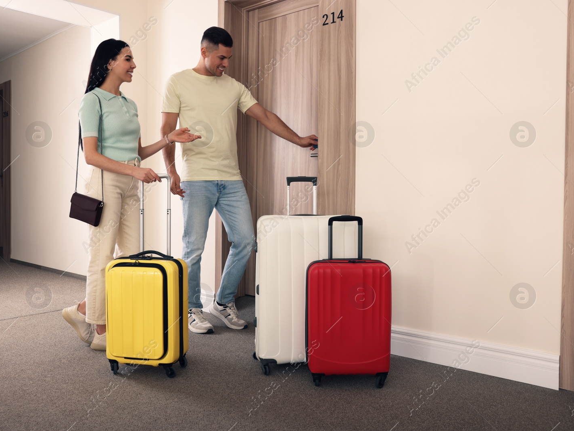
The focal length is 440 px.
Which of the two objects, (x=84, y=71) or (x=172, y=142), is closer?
(x=172, y=142)

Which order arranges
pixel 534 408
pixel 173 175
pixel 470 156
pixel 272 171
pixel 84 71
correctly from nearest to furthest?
pixel 534 408 → pixel 470 156 → pixel 173 175 → pixel 272 171 → pixel 84 71

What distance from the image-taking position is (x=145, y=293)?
1.80m

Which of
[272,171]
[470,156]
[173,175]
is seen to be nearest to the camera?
[470,156]

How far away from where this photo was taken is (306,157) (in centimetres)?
272

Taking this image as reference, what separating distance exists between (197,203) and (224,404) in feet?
3.87

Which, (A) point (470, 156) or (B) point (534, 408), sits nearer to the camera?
(B) point (534, 408)

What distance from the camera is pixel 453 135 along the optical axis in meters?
1.96

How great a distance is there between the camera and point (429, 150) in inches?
79.6

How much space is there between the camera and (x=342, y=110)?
2.27 meters

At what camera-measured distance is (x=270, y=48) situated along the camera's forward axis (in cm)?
289

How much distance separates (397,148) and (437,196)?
303 millimetres

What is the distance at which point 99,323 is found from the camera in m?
2.09

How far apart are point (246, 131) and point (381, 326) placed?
1785mm

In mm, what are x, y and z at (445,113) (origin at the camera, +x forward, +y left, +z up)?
(1978, -716, 459)

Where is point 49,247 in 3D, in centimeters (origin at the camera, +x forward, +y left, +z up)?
(448, 245, -33)

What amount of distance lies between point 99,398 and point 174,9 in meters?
2.73

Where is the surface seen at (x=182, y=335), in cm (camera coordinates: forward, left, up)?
(188, 45, -52)

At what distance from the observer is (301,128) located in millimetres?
2728

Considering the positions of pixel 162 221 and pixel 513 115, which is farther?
pixel 162 221

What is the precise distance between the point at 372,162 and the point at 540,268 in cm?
86

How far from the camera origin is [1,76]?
5258mm

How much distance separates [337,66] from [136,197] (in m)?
1.24
